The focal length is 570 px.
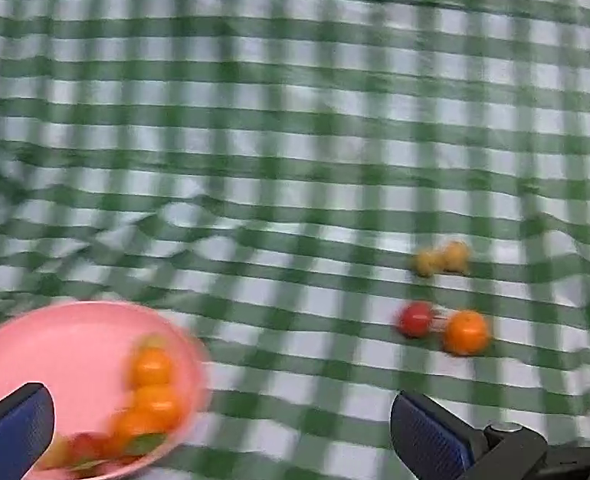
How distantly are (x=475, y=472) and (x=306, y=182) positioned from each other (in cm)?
59.2

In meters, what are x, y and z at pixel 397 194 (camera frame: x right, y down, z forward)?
(0.115, -0.051, 0.635)

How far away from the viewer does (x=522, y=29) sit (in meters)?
0.640

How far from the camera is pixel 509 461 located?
8.0cm

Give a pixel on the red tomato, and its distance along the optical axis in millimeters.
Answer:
[415,318], 477 millimeters

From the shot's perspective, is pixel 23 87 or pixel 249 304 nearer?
pixel 249 304

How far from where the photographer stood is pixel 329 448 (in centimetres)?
37.7

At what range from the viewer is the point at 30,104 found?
64.3 centimetres

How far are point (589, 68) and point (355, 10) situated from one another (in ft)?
0.988

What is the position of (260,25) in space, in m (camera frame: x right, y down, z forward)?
(-0.038, -0.261, 0.666)

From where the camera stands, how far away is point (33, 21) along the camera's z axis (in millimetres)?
654

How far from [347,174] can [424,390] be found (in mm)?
299

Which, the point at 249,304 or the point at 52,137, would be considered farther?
the point at 52,137

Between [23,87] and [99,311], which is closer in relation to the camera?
[99,311]

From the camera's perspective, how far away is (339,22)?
66.2 cm

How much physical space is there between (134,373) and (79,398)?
0.050m

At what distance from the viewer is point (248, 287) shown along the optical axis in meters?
0.540

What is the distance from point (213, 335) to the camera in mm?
484
